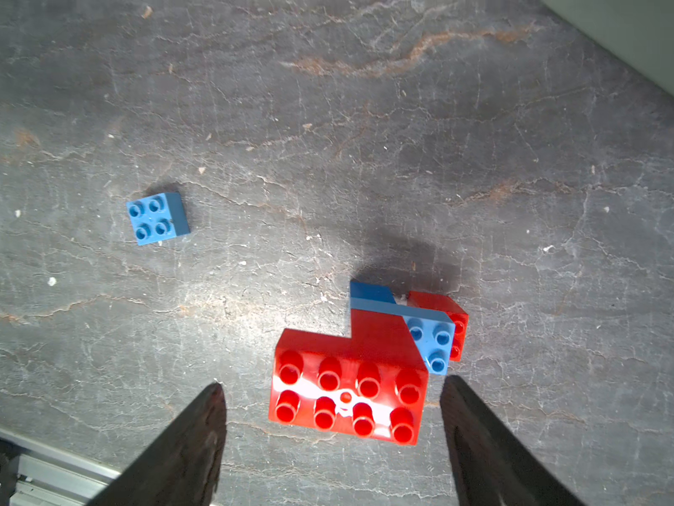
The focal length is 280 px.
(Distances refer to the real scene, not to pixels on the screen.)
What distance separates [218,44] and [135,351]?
0.248 meters

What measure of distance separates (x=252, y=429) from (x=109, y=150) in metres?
0.251

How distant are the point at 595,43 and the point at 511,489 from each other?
267 millimetres

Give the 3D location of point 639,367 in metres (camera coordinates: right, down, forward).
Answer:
(0.241, 0.085, 0.234)

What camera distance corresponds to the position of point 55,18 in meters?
0.205

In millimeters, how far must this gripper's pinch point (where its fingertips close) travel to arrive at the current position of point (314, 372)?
26

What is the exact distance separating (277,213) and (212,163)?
0.062 m

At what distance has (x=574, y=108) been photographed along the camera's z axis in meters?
0.204

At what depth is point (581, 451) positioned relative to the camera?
9.80 inches

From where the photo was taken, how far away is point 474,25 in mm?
197

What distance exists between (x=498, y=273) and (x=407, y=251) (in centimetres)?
7.3

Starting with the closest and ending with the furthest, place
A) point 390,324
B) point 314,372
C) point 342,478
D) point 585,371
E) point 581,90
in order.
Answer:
point 314,372, point 390,324, point 581,90, point 585,371, point 342,478

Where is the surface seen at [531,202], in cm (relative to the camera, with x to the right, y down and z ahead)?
(14.6, -3.6, 21.6)

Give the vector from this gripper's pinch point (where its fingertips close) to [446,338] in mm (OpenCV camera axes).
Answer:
(67, 0, 77)

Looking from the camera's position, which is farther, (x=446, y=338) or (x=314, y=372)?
(x=446, y=338)

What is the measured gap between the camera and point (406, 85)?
205 mm

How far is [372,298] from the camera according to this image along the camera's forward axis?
0.199 metres

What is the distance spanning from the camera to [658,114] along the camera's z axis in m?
0.203

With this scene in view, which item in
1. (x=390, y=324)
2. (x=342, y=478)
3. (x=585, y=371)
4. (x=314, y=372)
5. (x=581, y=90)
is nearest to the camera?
(x=314, y=372)

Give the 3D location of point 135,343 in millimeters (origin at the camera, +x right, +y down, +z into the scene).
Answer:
(-179, 74, 248)

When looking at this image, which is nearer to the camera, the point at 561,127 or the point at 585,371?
the point at 561,127

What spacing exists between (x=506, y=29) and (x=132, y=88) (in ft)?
0.912

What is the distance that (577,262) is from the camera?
22.2 centimetres

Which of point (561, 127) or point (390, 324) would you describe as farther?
point (561, 127)

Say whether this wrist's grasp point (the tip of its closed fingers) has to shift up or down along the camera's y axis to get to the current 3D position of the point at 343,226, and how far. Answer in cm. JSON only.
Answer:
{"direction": "up", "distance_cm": 6.8}

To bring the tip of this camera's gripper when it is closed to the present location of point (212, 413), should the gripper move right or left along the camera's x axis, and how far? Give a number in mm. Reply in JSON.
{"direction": "left", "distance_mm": 37}

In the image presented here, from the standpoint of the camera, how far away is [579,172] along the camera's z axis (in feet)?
0.692
